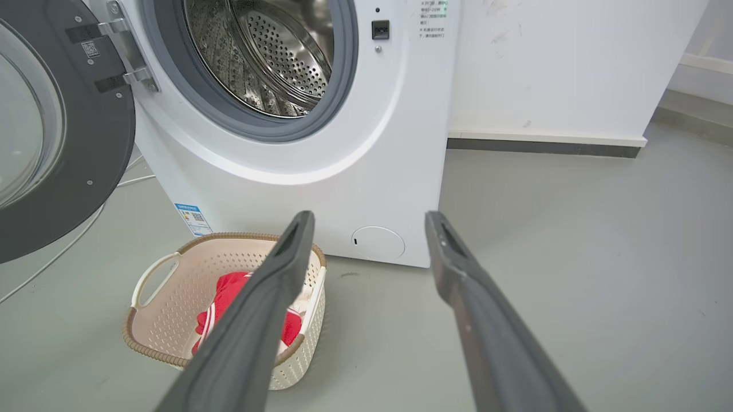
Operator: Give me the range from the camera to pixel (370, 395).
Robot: Roughly 18.1 inches.
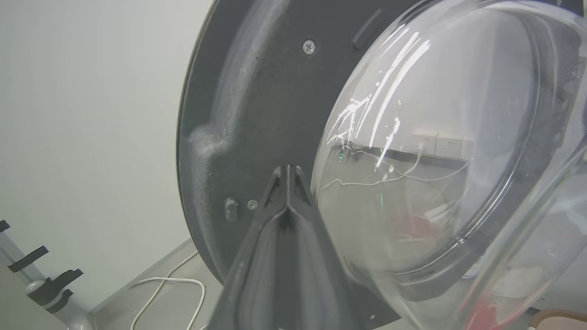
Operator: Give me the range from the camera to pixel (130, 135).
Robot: Roughly 24.9 inches.
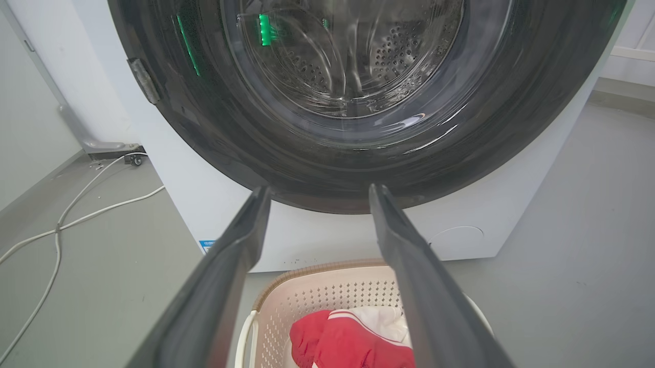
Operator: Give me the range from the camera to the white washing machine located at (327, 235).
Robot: Roughly 18.1 inches.
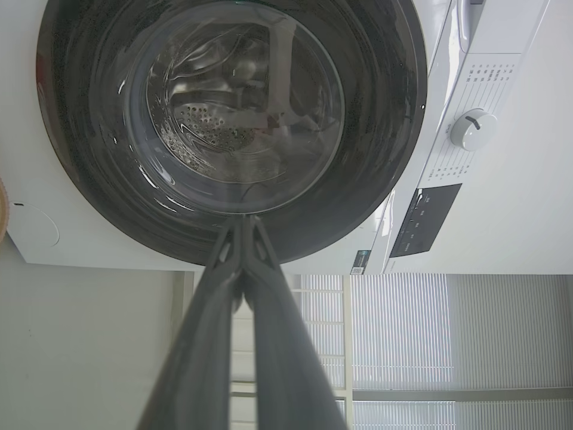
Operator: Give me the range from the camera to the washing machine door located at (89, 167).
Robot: Roughly 15.1 inches.
